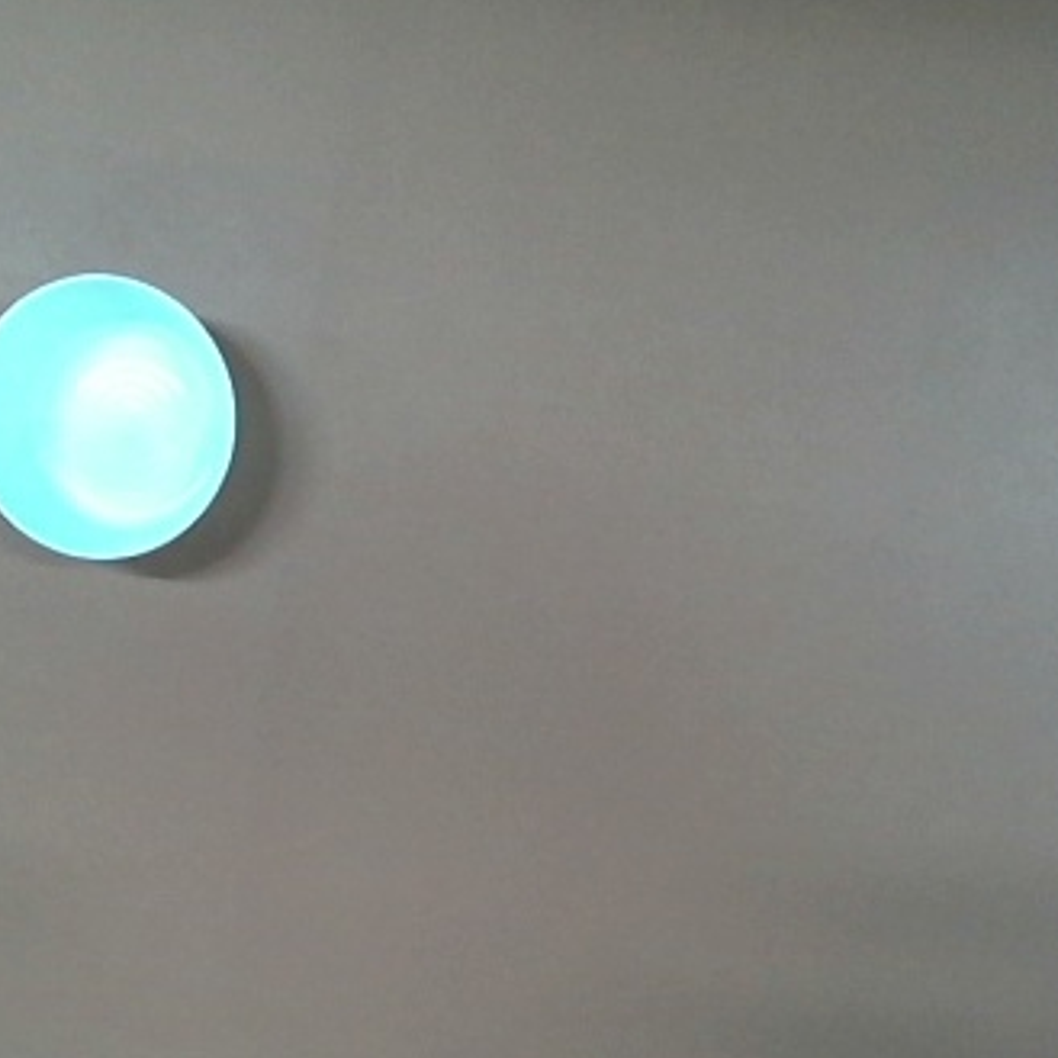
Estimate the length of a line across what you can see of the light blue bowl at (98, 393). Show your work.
True size ≈ 12.2 cm
Opposite edges: (99, 274), (99, 557)
Apparent size = 557 - 274 = 283 px
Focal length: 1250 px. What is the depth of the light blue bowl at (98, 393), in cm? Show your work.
Depth = focal length * true size / apparent size = 1250 * 12.2 / 283 = 53.9 cm
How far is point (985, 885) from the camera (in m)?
0.569
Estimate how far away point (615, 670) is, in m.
0.571
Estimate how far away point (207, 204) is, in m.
0.558
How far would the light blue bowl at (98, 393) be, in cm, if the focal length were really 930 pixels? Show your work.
Depth = focal length * true size / apparent size = 930 * 12.2 / 283 = 40.1 cm
